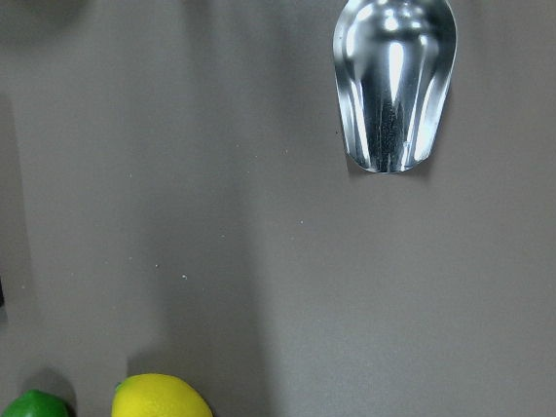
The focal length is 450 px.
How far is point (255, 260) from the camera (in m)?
0.40
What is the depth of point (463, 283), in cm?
39.1
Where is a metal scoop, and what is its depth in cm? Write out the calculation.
Location: (394, 46)
Edge pixels: (337, 86), (448, 86)
Span in pixels = 448 − 337 = 111 px
Actual span ≈ 9.1 cm
Distance from the camera = focal length × actual span ÷ span in pixels = 450 × 9.1 ÷ 111 = 36.9 cm
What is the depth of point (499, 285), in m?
0.39
